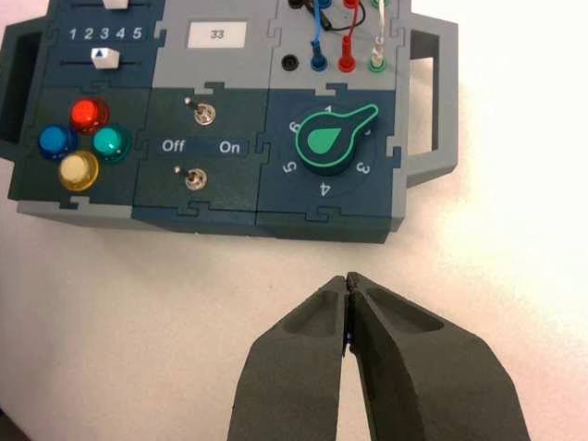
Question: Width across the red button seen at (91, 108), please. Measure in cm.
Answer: Roughly 2.9 cm.

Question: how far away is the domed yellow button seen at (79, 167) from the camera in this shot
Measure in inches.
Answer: Depth: 12.2 in.

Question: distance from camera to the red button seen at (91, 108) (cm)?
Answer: The red button seen at (91, 108) sits about 31.7 cm away.

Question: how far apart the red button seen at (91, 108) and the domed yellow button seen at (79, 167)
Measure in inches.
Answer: The distance is about 2.0 in.

